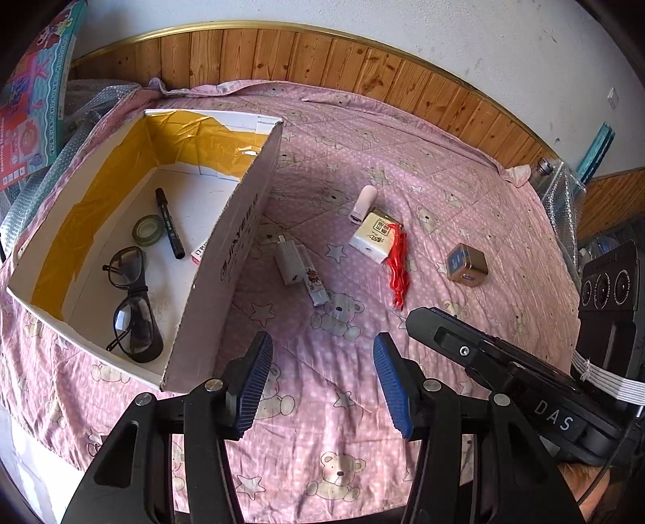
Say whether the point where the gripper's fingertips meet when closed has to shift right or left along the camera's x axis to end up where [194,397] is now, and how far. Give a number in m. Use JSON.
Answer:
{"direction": "left", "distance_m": 0.043}

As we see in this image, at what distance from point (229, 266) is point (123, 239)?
202 millimetres

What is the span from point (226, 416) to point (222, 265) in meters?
0.14

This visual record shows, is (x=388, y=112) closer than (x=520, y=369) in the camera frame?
No

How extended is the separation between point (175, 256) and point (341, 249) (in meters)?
0.22

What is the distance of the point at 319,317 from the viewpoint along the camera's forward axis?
0.28 meters

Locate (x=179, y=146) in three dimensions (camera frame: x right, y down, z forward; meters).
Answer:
(-0.217, -0.193, 0.295)

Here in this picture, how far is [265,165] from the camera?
0.24 metres

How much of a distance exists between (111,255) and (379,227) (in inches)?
14.99

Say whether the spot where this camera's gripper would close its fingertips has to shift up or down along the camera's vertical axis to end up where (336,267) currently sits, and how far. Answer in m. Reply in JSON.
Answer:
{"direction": "up", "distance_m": 0.043}

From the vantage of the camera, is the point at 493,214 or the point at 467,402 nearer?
the point at 467,402

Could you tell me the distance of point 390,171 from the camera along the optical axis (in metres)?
0.46

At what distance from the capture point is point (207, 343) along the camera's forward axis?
7.29 inches

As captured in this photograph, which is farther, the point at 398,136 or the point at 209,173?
the point at 398,136

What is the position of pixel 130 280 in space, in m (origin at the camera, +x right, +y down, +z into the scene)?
(-0.229, 0.009, 0.230)

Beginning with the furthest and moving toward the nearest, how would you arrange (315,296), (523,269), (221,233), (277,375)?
1. (523,269)
2. (315,296)
3. (277,375)
4. (221,233)

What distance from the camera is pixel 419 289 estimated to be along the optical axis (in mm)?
331

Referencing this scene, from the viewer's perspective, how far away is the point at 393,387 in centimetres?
8.6

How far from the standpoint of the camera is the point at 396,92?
0.53m

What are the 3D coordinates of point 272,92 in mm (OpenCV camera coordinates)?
(-132, -476, 515)

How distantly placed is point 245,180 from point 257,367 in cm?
15.9

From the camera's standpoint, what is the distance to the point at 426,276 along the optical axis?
1.138 ft

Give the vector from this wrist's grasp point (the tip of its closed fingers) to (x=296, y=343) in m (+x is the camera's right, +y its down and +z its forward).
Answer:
(-0.027, 0.040, 0.126)

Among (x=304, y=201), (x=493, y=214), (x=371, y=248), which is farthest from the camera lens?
(x=493, y=214)

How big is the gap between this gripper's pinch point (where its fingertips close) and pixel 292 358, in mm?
132

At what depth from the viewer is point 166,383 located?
0.11 metres

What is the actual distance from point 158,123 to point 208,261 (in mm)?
286
